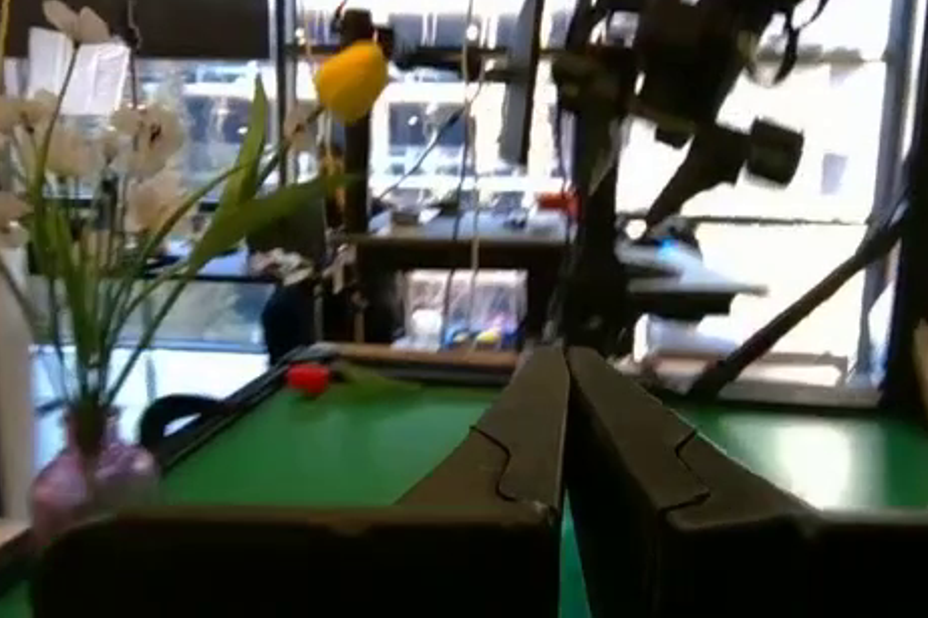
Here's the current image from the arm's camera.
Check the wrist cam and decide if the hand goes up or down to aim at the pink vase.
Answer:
Down.
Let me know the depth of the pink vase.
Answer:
34.9 centimetres.
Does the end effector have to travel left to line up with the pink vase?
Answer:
Yes.
